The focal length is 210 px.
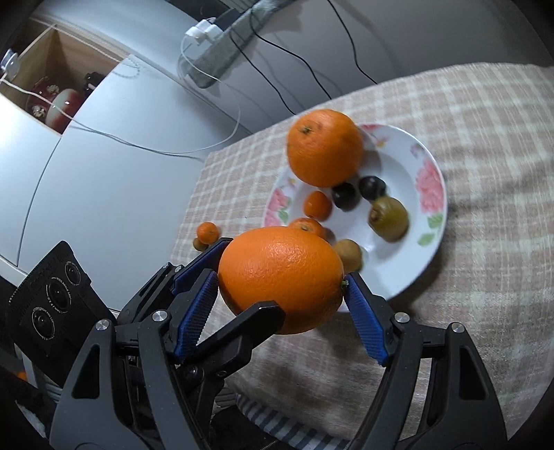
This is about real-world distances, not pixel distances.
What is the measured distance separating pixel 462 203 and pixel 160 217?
547 millimetres

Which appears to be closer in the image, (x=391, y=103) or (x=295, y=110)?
(x=391, y=103)

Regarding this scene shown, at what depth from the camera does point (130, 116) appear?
391 millimetres

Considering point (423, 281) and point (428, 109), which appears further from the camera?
point (428, 109)

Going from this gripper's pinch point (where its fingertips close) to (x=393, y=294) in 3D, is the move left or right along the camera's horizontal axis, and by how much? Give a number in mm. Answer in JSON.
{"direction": "right", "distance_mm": 72}

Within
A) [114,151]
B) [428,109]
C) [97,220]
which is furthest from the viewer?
[114,151]

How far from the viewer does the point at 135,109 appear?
399mm

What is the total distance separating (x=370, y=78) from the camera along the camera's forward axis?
373 mm

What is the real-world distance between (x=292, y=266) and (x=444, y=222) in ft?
0.34

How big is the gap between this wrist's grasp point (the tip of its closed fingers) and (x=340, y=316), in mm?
78

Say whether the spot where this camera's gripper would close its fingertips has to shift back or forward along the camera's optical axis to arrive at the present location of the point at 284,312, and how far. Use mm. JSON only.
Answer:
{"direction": "back", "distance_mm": 41}

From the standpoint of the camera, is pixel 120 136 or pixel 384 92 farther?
pixel 120 136

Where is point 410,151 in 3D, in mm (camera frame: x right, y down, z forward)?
(111, -56, 148)

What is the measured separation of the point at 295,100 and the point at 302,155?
422 mm

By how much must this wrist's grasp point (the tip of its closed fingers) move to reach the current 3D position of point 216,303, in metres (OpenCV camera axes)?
(-0.090, 0.085, 0.153)

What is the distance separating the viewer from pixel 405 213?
13.9 centimetres

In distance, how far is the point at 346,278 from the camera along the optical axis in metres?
0.11

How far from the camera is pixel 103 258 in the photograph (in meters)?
0.35

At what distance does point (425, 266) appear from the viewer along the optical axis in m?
0.11

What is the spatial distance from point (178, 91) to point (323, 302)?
0.64m

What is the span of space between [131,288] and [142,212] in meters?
0.18

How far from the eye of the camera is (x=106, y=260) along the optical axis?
352 mm

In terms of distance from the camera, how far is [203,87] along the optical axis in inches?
19.08

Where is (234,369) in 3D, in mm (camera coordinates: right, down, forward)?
(-18, 62, 71)

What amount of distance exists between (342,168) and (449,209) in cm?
9.9

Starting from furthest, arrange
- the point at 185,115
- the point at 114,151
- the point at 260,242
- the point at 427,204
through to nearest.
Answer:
the point at 185,115
the point at 114,151
the point at 427,204
the point at 260,242

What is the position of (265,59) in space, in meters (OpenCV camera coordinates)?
(-0.030, -0.372, 0.394)
